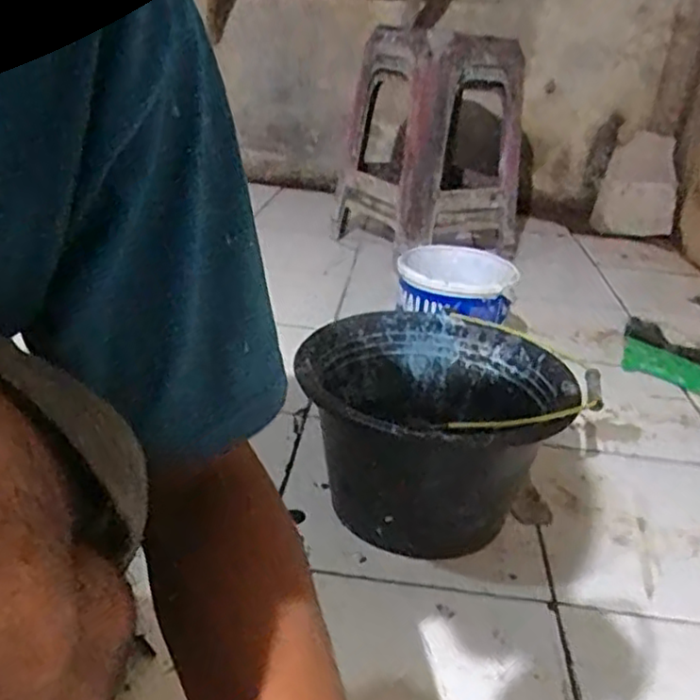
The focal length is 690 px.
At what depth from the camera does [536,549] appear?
77.8 cm

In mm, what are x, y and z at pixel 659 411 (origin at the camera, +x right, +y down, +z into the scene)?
(491, 98, 1098)

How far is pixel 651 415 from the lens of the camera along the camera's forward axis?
107.6 cm

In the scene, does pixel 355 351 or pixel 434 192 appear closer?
pixel 355 351

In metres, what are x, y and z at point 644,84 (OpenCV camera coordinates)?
(0.902, -0.812, 2.117)

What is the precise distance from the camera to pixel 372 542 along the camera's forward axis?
76.4 centimetres

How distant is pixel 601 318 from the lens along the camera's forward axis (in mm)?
1435

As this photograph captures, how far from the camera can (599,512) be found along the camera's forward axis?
2.731ft

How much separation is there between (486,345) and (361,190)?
909 mm

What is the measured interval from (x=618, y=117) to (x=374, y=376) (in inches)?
69.97

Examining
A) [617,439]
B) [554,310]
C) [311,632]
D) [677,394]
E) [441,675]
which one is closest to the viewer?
[311,632]

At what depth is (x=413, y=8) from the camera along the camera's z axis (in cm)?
213.1

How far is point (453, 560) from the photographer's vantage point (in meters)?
0.753

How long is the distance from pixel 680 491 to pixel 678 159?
1.786 meters

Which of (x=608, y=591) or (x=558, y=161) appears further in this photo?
(x=558, y=161)

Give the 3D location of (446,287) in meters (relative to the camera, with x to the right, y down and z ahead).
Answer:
(0.141, -0.092, 1.012)

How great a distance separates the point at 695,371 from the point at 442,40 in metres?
0.847

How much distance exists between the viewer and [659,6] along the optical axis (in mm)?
2322

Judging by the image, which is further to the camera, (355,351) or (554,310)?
(554,310)

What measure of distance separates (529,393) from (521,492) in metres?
0.121

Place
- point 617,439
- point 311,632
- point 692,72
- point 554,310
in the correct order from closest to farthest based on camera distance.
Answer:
1. point 311,632
2. point 617,439
3. point 554,310
4. point 692,72

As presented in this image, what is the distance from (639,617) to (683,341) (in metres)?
0.780

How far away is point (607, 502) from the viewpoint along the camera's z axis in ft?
2.838
